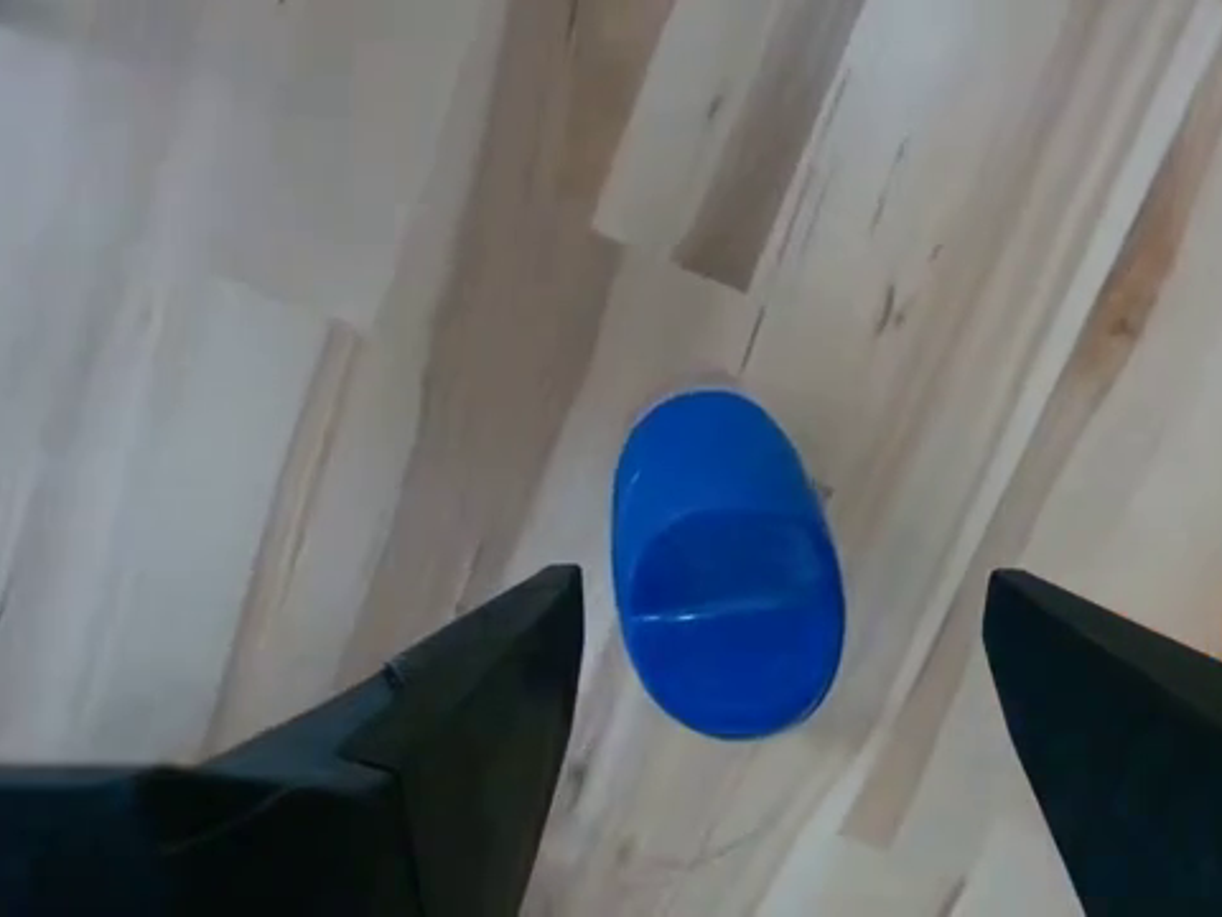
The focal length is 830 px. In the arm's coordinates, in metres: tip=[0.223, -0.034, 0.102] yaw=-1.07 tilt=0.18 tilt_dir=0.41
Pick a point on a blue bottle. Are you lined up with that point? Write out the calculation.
Blue bottle: at (729, 594)
Spot straight below the gripper: (783, 549)
Gap right in the image ≈ -0.010 m
Gap up in the image ≈ -0.007 m
Image right, in the arm's axes = (cos(yaw), sin(yaw)) = (cos(-1.07), sin(-1.07)) = (0.480, -0.877)
Image up, in the arm's axes = (-sin(yaw), cos(yaw)) = (0.877, 0.480)
Move = gap right × image right + gap up × image up = -0.010 × (0.480, -0.877) + (-0.007) × (0.877, 0.480) = (-0.011, 0.005) m
New position = tip + move = (0.223, -0.034) + (-0.011, 0.005) = (0.212, -0.029) m
Distance to move = √((-0.011)² + 0.005²) = 0.012 m
Lined up (within 0.02 m)? 0.012 < 0.02, so yes
